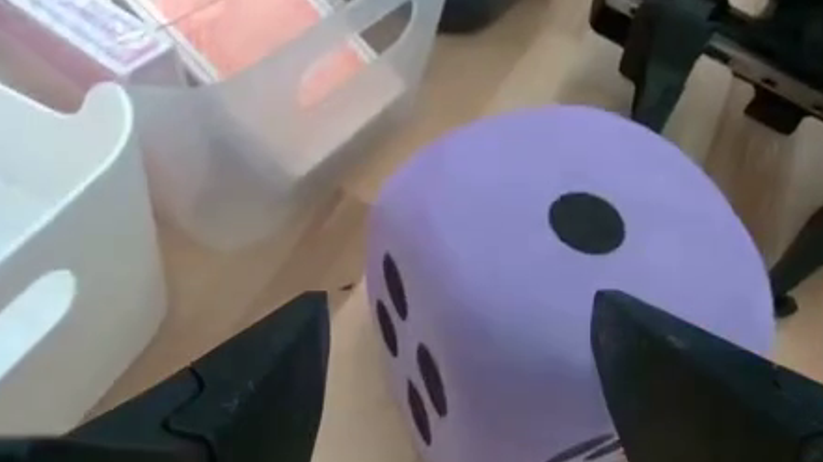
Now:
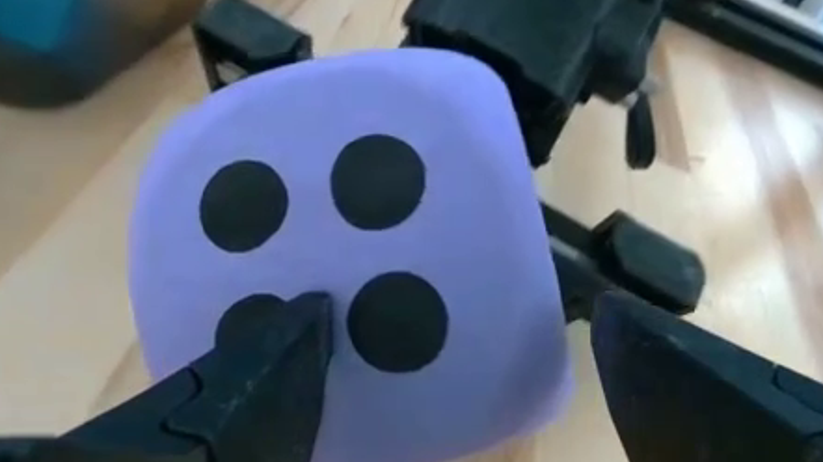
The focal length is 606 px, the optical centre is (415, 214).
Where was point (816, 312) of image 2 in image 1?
out of view
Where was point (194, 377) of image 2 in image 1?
on the gripper
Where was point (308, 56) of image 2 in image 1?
out of view
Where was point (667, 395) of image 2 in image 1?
on the gripper
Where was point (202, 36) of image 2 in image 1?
out of view
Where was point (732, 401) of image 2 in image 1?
on the gripper
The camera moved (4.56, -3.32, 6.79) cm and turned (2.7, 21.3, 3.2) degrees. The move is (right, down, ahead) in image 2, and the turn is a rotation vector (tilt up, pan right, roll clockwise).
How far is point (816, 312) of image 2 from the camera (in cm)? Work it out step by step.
Match in image 1: out of view, so can't triangulate
Depth: about 29.7 cm
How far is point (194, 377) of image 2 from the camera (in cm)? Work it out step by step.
Match in image 1: it moves with the camera, so can't triangulate
Depth: about 7.1 cm
